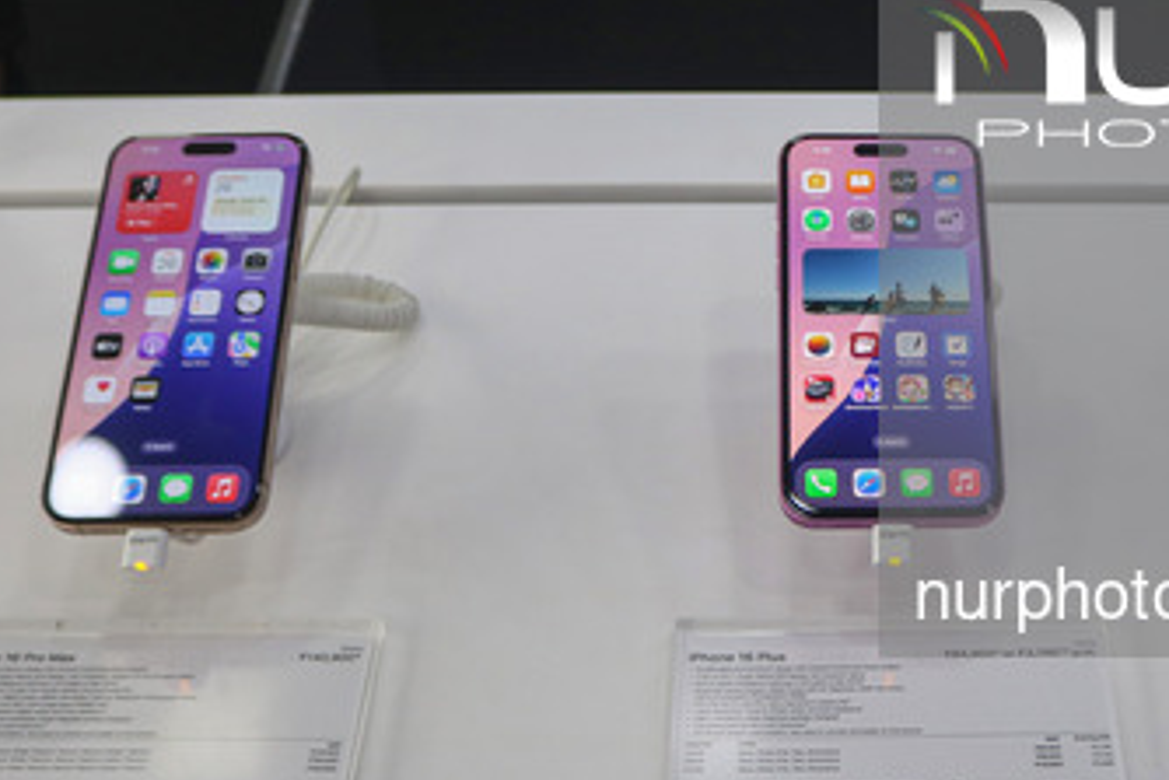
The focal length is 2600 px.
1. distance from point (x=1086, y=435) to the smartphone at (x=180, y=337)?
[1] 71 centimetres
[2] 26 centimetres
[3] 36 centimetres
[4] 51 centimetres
3
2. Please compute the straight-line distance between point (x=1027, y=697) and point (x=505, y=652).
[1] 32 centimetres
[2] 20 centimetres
2
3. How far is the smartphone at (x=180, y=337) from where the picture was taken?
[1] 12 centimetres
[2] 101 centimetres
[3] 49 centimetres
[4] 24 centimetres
2
